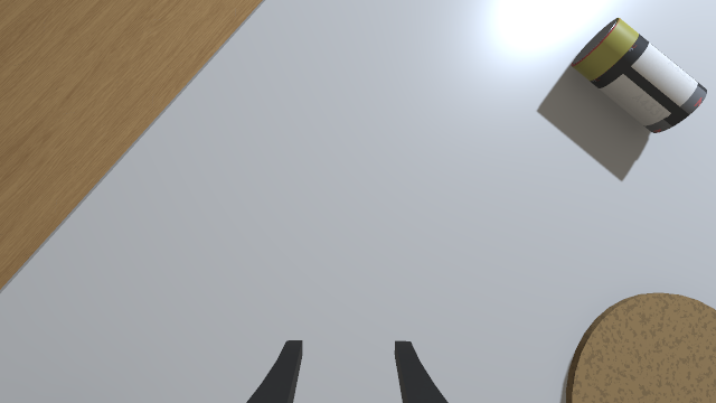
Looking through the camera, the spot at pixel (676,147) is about 19.8cm away.
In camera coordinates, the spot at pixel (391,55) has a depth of 18.5cm.
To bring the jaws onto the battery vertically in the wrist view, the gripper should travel 7.3cm up.
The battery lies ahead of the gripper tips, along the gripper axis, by 8.9cm.
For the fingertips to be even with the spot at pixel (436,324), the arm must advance 5.8cm.
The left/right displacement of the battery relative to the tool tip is 12.6cm right.
